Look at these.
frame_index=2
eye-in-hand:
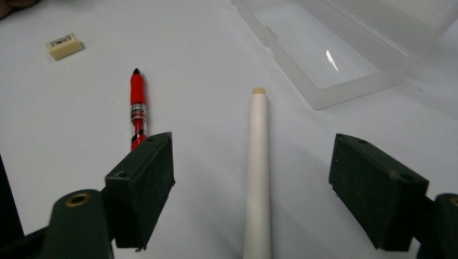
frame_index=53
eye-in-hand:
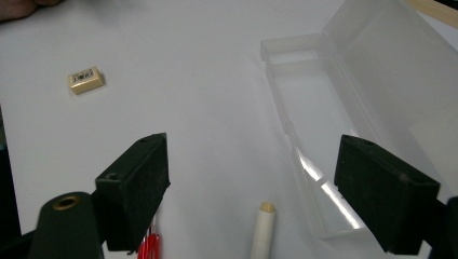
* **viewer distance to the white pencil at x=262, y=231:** 169 mm.
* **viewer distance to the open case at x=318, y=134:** 222 mm.
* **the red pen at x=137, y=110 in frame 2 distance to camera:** 180 mm.
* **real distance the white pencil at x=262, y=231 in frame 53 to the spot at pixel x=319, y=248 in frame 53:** 43 mm.
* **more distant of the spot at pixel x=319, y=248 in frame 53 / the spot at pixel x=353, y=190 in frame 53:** The spot at pixel x=319, y=248 in frame 53.
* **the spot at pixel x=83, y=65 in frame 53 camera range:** 294 mm.
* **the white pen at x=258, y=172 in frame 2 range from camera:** 136 mm.
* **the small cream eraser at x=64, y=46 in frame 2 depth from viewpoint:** 262 mm.
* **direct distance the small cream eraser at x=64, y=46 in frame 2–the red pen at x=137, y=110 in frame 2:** 162 mm.
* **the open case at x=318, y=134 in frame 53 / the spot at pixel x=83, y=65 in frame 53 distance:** 290 mm.
